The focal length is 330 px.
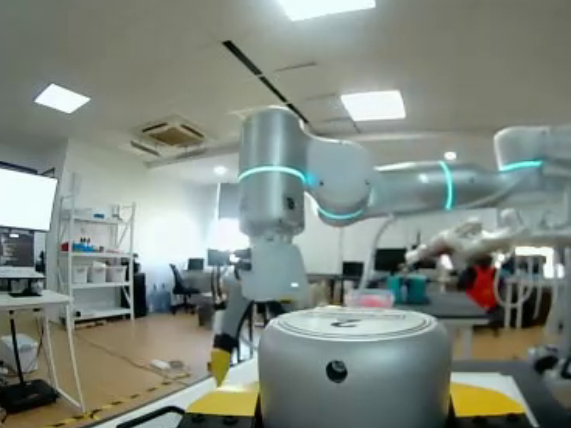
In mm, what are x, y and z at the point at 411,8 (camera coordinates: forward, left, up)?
(1761, -740, 1398)

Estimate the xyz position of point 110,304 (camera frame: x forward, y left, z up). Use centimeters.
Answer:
(452.9, 282.4, -130.6)

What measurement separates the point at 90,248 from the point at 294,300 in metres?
4.562

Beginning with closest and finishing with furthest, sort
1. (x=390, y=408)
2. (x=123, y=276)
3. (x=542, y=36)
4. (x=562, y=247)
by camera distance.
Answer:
1. (x=390, y=408)
2. (x=562, y=247)
3. (x=542, y=36)
4. (x=123, y=276)

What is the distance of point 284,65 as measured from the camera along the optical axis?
266.9 cm

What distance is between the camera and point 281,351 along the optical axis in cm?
7.6

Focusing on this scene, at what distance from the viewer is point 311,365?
69 millimetres

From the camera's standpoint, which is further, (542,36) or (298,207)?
(542,36)

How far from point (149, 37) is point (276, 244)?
2546 millimetres

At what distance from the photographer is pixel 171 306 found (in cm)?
560.0

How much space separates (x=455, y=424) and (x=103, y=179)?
5.474 m

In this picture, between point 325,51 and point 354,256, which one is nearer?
point 325,51

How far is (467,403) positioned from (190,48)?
285.6 centimetres

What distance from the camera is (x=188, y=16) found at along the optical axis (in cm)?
198.9

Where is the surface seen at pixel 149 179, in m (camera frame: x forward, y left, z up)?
(5.468, 2.428, 0.641)

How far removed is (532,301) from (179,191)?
20.486 feet

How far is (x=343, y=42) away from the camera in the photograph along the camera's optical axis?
2.274 metres

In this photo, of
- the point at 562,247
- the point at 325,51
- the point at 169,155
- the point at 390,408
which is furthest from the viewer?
the point at 169,155

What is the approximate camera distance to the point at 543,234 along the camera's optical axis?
1470 millimetres

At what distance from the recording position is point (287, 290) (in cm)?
40.2

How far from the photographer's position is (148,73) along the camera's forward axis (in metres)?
2.726

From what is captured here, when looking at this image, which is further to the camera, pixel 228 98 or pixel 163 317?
pixel 163 317

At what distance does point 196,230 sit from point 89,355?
3.815 metres
